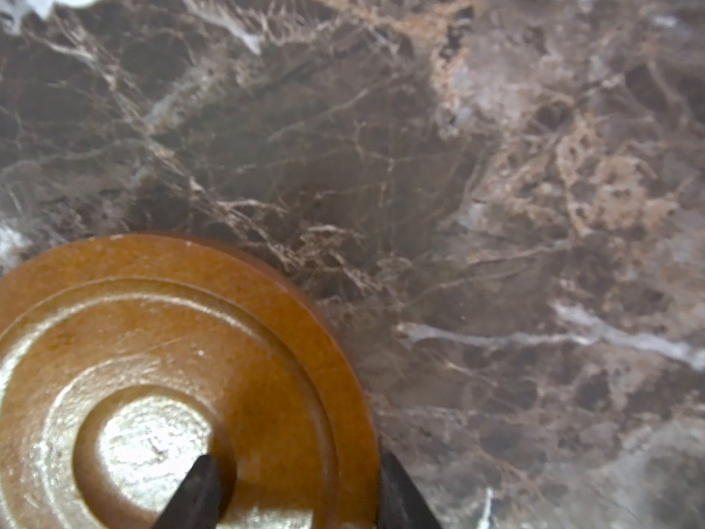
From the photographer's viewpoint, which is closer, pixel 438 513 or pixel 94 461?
pixel 94 461

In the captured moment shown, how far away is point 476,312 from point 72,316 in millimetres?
94

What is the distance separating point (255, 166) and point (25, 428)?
79 mm

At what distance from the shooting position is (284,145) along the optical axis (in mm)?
88

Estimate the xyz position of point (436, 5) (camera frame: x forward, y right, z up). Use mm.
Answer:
(88, 18, 54)

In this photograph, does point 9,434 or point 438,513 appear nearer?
point 9,434

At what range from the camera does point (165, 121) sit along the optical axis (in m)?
0.08

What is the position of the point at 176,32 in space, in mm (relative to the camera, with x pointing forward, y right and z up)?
(81, -40, 50)

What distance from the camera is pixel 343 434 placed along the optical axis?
0.09 meters

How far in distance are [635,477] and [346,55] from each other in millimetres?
122

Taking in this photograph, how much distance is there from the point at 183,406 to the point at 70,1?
9.1 centimetres

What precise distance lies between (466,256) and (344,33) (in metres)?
0.06

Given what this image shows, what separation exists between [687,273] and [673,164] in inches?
0.96

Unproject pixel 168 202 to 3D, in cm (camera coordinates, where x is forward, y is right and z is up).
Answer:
(8.6, -4.5, 1.4)

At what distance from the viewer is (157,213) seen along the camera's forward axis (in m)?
0.09

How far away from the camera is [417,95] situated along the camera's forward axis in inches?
3.56

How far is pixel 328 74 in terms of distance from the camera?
3.43 inches

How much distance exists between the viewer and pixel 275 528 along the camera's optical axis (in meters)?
0.09

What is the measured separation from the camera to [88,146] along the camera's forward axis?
82 mm

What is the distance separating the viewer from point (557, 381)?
0.10 m
